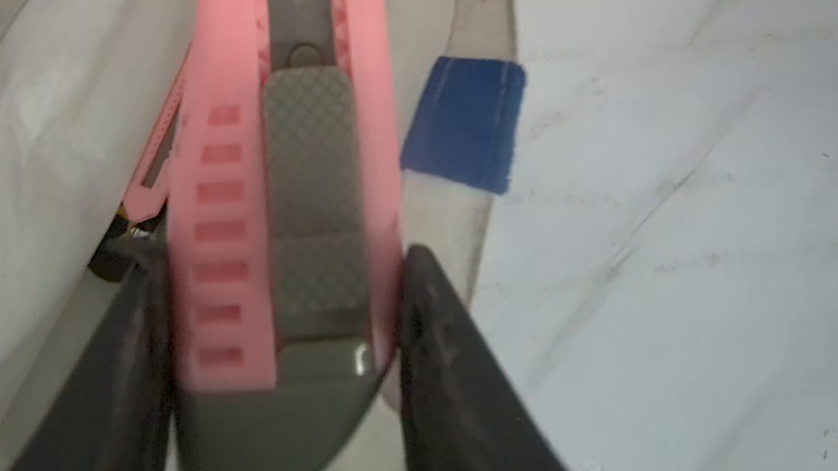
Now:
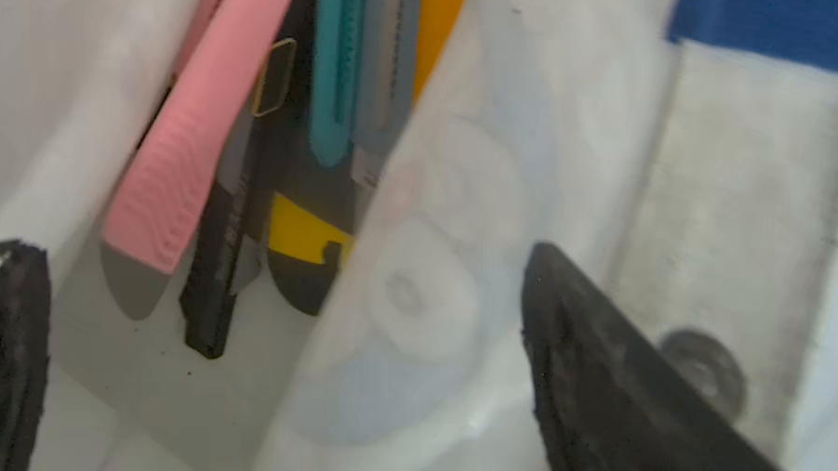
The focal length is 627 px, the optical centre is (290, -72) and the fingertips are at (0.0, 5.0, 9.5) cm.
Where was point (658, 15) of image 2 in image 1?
[395, 152]
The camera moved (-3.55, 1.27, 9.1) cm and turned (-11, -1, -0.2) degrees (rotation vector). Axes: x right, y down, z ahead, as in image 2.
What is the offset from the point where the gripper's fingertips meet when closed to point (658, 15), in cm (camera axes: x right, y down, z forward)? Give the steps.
Same point in image 1: (395, 152)
Lens distortion: small
With the camera's turn undone = (395, 152) rotated by (11, 1, 0.2) degrees = (400, 24)
Shift in x = 400 - 658 = -258 px
Pixels from centre = 400 - 290 = 110 px
Depth = (focal length * move right - pixels from centre * move ahead) / shift = (627 * (-3.55) - 110 * 9.1) / (-258) = (-2225.85 - 1001) / (-258) = -3226.85 / (-258) = 12.5 cm
Right of the camera = (x - centre x) * depth / focal length = (658 - 290) * 12.5 / 627 = 7.3 cm
Down from the camera = (y - centre y) * depth / focal length = (15 - (-72)) * 12.5 / 627 = 1.7 cm
From the fingertips = (right, down, depth) - fingertips = (7.3, 1.7, 12.5) - (0.0, 5.0, 9.5) = (7.3, -3.3, 3.0) cm
Between the fingers? no
